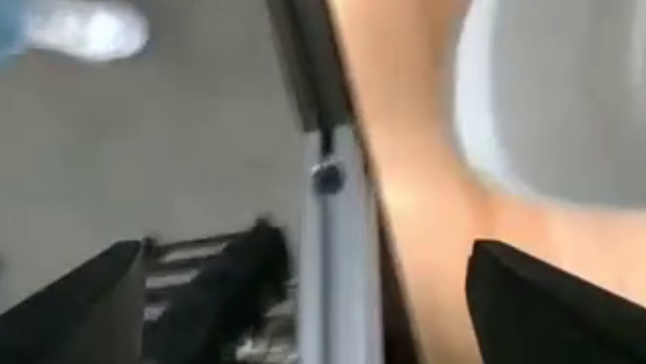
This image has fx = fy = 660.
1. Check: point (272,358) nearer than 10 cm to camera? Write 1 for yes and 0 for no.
0
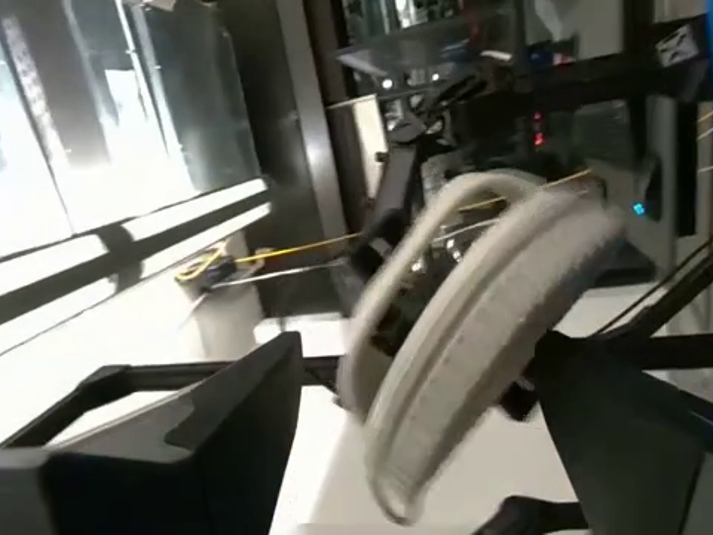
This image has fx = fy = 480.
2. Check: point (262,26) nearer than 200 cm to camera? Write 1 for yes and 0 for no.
0
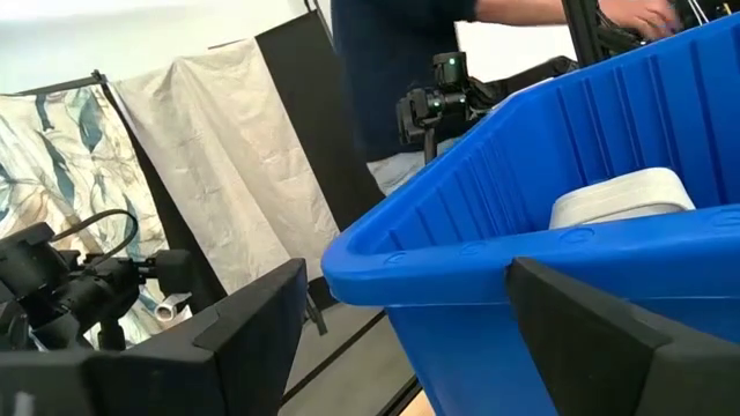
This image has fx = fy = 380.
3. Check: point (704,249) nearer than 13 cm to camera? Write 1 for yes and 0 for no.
1
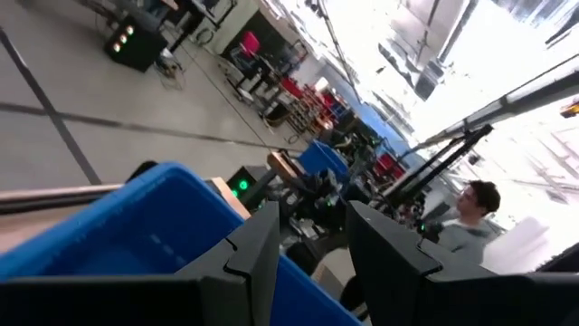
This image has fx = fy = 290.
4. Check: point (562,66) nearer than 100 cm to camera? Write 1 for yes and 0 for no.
0
